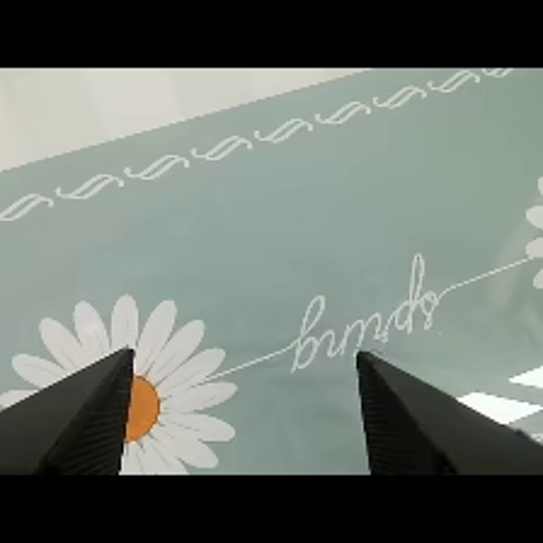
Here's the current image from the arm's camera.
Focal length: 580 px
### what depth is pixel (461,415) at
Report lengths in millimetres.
88

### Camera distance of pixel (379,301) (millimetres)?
337

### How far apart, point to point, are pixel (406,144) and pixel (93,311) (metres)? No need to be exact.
0.20

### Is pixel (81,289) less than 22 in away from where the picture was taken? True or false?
True

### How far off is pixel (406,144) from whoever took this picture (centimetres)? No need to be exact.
33

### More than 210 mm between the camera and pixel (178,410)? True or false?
True

